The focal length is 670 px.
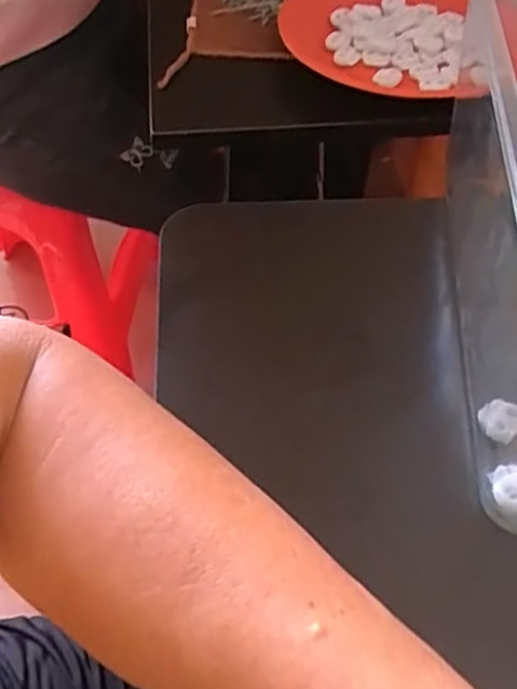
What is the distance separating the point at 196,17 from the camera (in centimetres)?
57.9

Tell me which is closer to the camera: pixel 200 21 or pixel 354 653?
pixel 354 653

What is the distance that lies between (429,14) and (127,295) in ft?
2.615

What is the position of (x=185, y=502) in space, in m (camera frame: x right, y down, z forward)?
(-0.025, 0.053, 0.233)

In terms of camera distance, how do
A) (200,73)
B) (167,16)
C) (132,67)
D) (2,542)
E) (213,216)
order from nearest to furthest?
(2,542) < (213,216) < (200,73) < (132,67) < (167,16)

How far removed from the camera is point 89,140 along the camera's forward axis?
780 millimetres

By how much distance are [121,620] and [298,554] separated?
0.202 ft

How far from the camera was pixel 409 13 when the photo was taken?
569 millimetres

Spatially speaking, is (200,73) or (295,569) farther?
(200,73)

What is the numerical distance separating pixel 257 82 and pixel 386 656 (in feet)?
1.459

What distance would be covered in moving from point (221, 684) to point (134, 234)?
1070 mm

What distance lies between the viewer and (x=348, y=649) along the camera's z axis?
0.200 m

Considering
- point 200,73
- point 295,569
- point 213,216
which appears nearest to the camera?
point 295,569

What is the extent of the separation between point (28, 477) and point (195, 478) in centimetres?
6.2

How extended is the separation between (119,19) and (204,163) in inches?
7.83

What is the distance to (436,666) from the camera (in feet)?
0.662

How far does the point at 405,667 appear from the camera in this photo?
19.7cm

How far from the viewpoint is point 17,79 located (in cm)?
72.4

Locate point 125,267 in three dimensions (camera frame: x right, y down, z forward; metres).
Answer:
(-0.244, -0.141, 1.214)

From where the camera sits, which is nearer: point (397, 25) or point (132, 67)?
point (397, 25)

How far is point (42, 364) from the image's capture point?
0.268 m

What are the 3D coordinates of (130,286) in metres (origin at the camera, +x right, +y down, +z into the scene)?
(-0.239, -0.107, 1.231)

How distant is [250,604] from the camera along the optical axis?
0.699 feet
